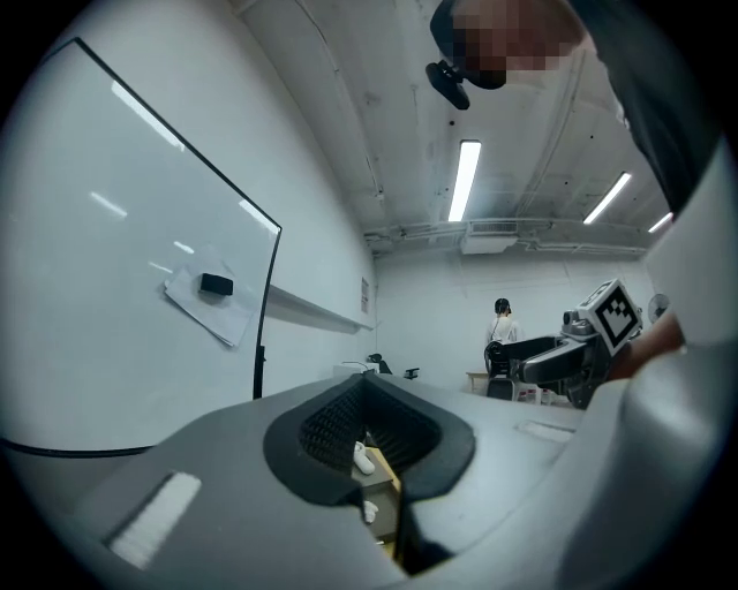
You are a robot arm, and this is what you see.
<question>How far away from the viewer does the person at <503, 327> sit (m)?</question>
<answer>1.71</answer>
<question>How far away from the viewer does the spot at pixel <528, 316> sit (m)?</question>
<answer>2.88</answer>
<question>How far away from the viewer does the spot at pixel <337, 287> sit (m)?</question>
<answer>1.97</answer>
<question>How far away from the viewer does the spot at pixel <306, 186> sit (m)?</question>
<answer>1.42</answer>
